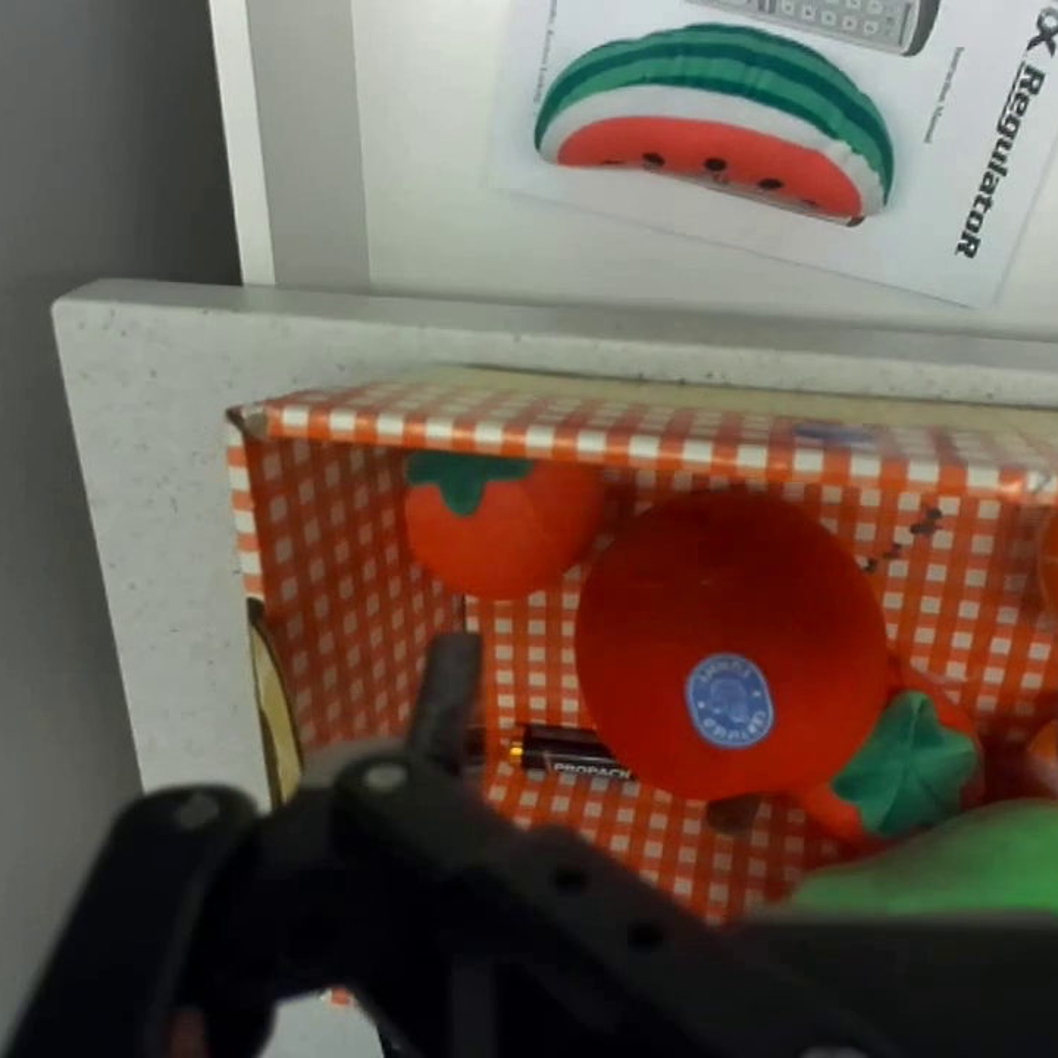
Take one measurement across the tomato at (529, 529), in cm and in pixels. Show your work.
Actual size ≈ 5.3 cm
Edges: (402, 520), (599, 535)
Apparent size = √((599 - 402)² + (535 - 520)²) = 198 px
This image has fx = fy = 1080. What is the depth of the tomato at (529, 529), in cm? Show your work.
Distance from the camera = focal length · actual size / apparent size = 1080 · 5.3 / 198 = 28.9 cm
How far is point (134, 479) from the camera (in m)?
0.36
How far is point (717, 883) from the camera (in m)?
0.34
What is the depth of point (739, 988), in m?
0.08
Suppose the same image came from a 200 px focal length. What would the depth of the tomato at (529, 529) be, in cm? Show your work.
Distance from the camera = focal length · actual size / apparent size = 200 · 5.3 / 198 = 5.4 cm
